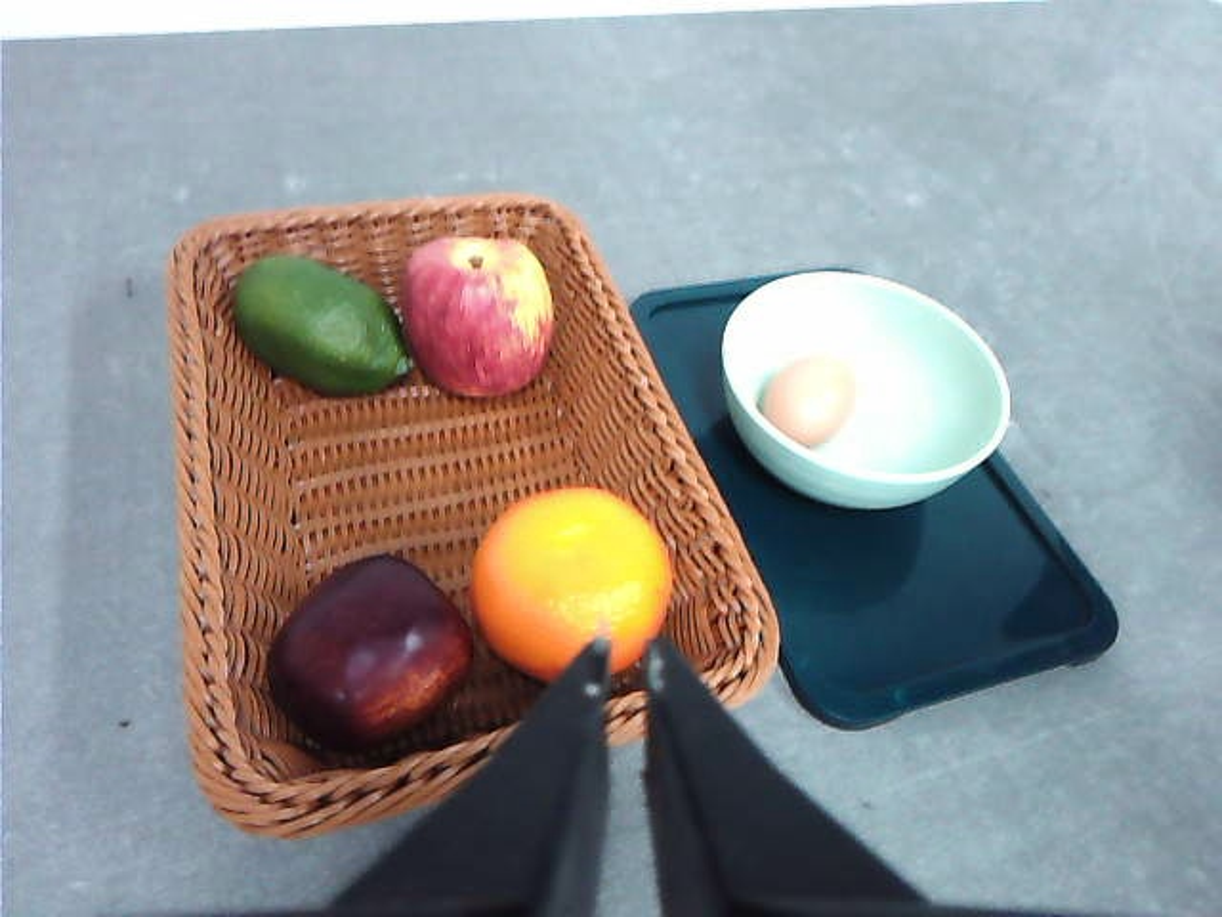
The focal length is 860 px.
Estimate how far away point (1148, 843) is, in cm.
34.7
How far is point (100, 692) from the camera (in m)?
0.333
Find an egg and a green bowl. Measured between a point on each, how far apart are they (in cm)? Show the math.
Egg: at (808, 402), depth ≈ 44.6 cm
Green bowl: at (871, 394), depth ≈ 46.7 cm
Difference in the image plane ≈ 3.8 cm
Depth difference = 46.7 − 44.6 = 2.1 cm
Distance = √(difference in the image plane² + depth difference²) = √(3.8² + 2.1²) = 4.3 cm
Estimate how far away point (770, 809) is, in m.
0.081
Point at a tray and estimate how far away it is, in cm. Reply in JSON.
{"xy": [917, 583], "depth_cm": 41.0}
